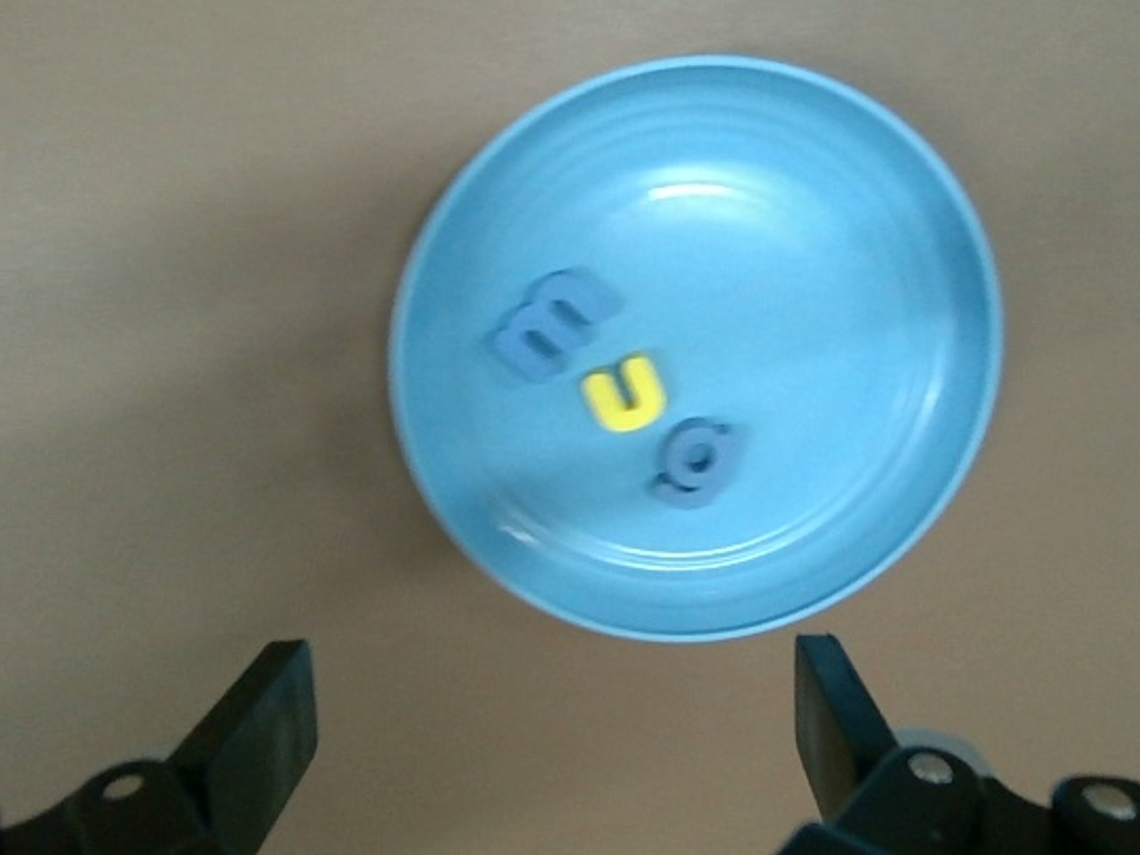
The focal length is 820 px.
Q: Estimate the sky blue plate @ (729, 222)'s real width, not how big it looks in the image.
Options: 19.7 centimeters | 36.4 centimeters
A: 19.7 centimeters
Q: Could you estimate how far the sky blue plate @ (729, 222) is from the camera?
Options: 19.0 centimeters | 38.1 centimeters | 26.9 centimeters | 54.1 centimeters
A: 26.9 centimeters
